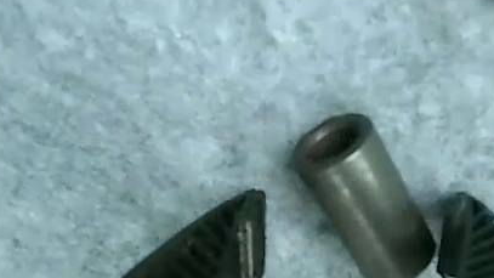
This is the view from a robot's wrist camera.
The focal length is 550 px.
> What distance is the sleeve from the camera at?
4 inches.
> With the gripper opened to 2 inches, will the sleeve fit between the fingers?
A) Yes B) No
A
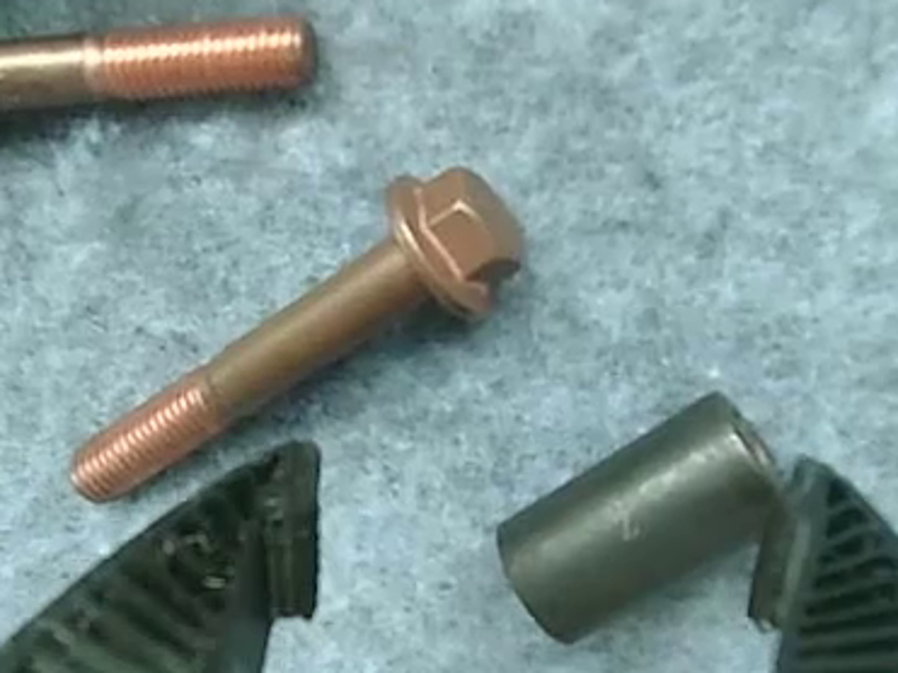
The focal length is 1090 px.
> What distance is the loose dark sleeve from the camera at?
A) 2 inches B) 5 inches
B
